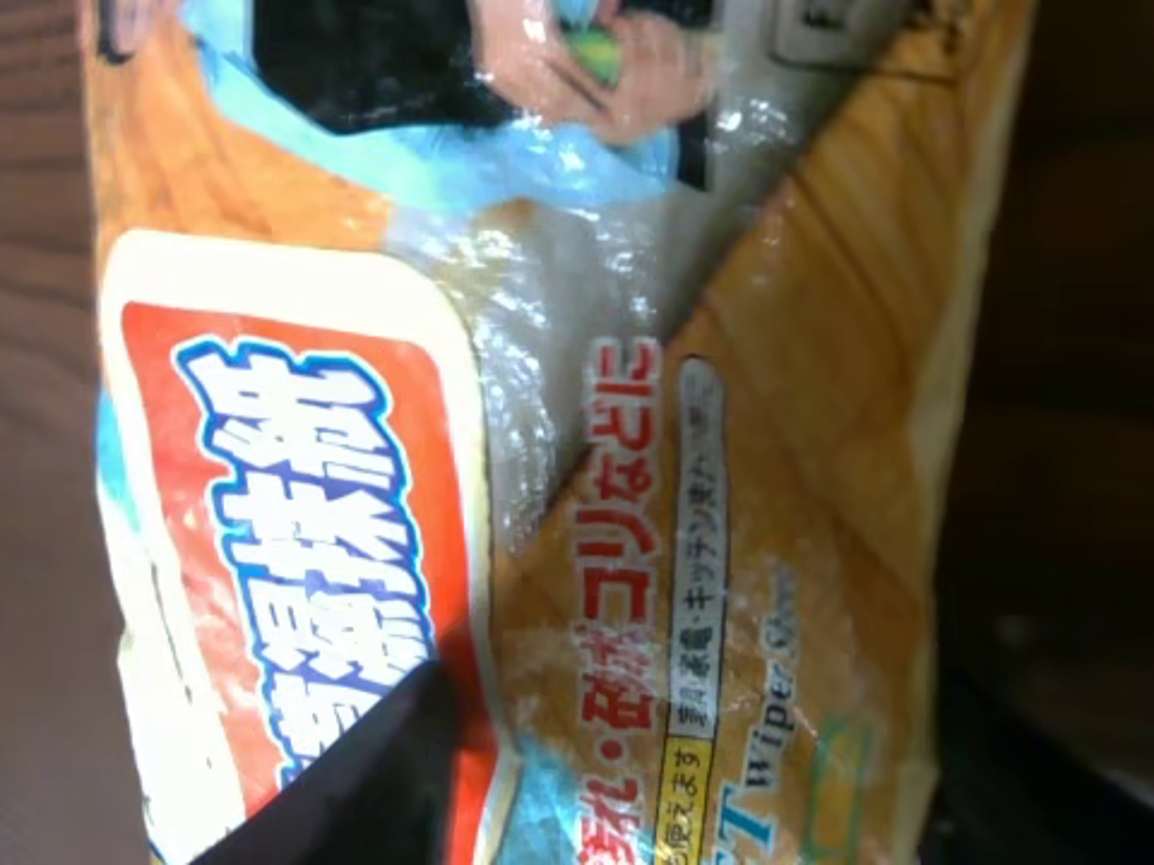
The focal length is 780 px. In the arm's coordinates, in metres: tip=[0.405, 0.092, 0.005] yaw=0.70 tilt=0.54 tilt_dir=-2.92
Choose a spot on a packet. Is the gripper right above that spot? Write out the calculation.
Packet: pixel (537, 337)
Spot straight below the gripper: (647, 715)
Offset right in the image ≈ 0.000 m
Offset up in the image ≈ 0.047 m
Image right, in the arm's axes = (cos(yaw), sin(yaw)) = (cos(0.70), sin(0.70)) = (0.765, 0.644)
Image up, in the arm's axes = (-sin(yaw), cos(yaw)) = (-0.644, 0.765)
Move = offset right × image right + offset up × image up = 0.000 × (0.765, 0.644) + 0.047 × (-0.644, 0.765) = (-0.030, 0.036) m
Goal = tip + move = (0.405, 0.092) + (-0.030, 0.036) = (0.375, 0.128) m
Length of the move = √((-0.030)² + 0.036²) = 0.047 m
Lined up (within 0.02 m)? 0.047 ≥ 0.02, so no
